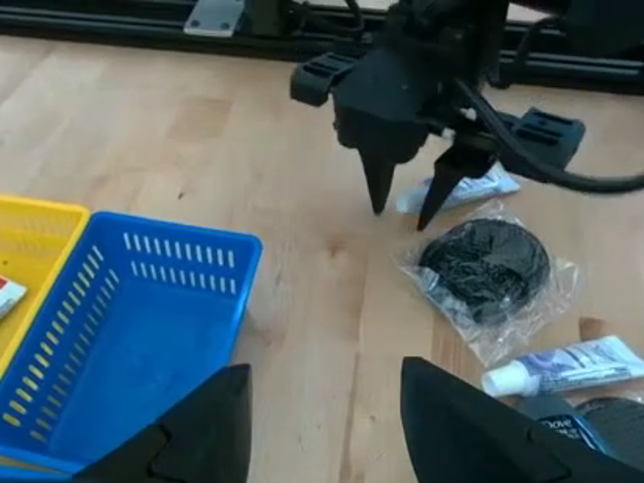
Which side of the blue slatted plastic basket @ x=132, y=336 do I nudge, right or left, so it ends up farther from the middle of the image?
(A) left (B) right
B
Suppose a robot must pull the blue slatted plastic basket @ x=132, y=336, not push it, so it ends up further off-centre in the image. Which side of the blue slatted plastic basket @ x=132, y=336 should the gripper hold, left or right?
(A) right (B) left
B
